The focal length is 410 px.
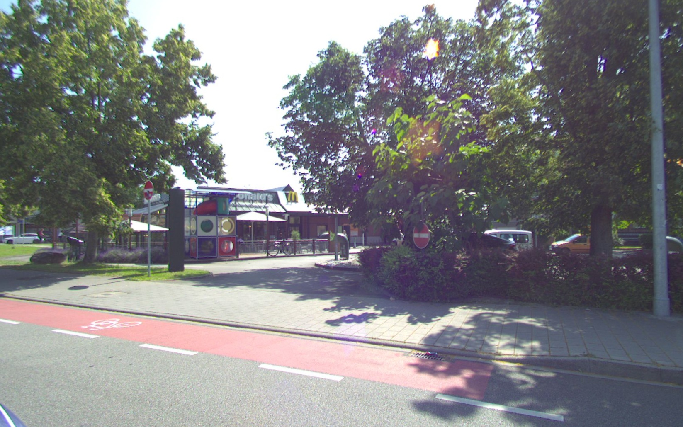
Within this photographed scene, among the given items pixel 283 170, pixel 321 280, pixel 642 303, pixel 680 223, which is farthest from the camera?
pixel 283 170

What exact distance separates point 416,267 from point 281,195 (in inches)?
1248

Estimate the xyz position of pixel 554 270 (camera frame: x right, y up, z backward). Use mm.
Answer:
(3785, -995, -7371)

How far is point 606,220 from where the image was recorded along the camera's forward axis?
351 inches

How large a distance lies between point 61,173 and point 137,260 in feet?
41.9

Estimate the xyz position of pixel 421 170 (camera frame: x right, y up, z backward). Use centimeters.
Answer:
(208, 108, -1072)

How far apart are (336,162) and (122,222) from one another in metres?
8.16

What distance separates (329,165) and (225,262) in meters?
10.1

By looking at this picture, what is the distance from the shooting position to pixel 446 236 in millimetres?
10086

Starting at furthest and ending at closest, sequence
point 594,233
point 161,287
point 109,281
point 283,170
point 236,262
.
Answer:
point 236,262 > point 283,170 > point 109,281 > point 161,287 > point 594,233

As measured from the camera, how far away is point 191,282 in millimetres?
12537

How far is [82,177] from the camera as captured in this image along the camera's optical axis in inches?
490

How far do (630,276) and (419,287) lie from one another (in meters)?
3.58

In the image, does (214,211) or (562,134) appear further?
(214,211)

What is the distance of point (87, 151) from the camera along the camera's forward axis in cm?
1422

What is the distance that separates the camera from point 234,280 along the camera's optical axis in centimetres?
1324

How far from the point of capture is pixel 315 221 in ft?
136

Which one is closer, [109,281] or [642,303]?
[642,303]

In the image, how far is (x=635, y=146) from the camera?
7132 millimetres

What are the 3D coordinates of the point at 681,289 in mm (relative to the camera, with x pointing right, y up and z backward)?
(5434, -1183, -6622)

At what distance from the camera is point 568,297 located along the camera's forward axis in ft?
23.9

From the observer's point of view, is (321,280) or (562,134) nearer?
(562,134)

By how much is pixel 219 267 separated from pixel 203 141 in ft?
20.4
